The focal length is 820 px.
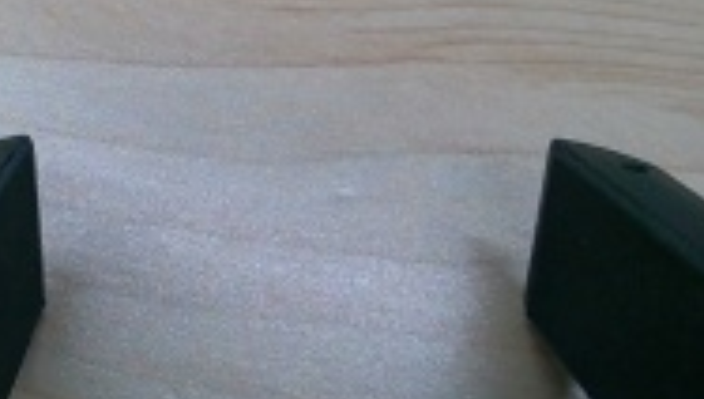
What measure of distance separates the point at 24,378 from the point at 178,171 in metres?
0.035

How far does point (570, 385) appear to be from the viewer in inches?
4.42

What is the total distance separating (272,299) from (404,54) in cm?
4.4

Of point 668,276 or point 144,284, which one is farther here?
point 144,284

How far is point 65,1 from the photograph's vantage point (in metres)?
0.123

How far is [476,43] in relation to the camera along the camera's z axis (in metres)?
0.131

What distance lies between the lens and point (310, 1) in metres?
0.130

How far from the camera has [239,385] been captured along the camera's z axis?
10.5 cm

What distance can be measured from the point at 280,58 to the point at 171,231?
32 millimetres

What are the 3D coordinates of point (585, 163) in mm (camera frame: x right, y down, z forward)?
(24, -4, 92)

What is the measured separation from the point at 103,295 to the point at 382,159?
44mm

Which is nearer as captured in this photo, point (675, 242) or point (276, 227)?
point (675, 242)

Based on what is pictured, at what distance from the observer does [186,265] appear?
0.110 metres

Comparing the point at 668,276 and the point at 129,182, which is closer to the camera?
the point at 668,276

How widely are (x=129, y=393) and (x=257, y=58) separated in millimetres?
53

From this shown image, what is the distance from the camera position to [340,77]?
0.410 feet

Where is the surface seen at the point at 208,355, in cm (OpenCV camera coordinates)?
(-1.9, 2.0, 10.5)

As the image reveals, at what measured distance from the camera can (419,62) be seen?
0.128 m

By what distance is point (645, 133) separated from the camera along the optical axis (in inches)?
5.11

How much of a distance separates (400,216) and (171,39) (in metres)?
0.044

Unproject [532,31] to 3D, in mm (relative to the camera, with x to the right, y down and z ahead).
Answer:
(28, -27, 134)
